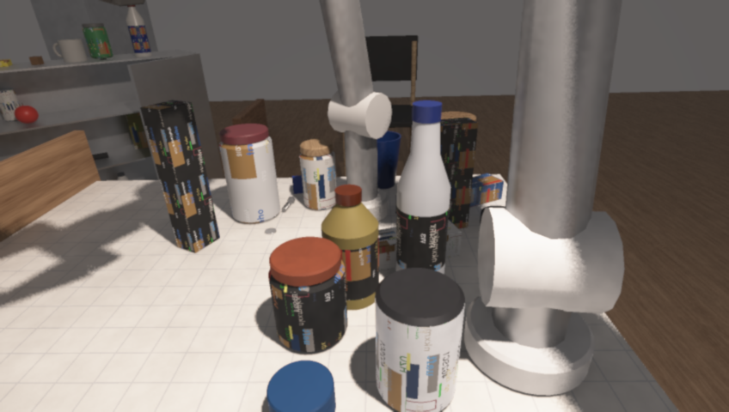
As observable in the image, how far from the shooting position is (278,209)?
2.284 feet

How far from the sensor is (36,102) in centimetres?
170.4

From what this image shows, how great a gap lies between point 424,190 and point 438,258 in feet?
0.299

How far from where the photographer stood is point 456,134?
57.3 centimetres

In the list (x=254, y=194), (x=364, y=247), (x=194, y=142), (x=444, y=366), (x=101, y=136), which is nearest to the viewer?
(x=444, y=366)

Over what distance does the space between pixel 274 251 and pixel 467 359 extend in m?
0.223

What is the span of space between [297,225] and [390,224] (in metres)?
0.153

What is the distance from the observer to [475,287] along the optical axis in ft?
1.678

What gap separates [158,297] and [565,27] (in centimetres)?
52.0

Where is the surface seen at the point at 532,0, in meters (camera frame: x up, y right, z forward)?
(0.158, 0.129, 0.312)

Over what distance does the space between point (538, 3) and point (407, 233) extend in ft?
0.831

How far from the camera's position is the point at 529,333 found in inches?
14.56

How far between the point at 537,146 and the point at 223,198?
1.990 feet

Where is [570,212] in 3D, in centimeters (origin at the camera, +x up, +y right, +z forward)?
(-0.5, 16.5, 32.6)

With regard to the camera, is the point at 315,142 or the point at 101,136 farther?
the point at 101,136

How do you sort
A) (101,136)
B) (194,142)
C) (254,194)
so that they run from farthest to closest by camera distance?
(101,136), (254,194), (194,142)

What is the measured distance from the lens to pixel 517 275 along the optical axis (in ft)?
1.090

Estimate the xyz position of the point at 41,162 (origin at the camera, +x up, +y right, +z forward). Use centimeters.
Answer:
(7.8, -57.8, 72.6)

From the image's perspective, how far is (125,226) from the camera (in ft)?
2.240

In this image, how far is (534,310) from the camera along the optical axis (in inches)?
14.08

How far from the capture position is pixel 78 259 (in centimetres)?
59.3

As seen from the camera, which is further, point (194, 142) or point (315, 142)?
point (315, 142)

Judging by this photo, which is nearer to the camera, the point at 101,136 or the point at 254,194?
the point at 254,194
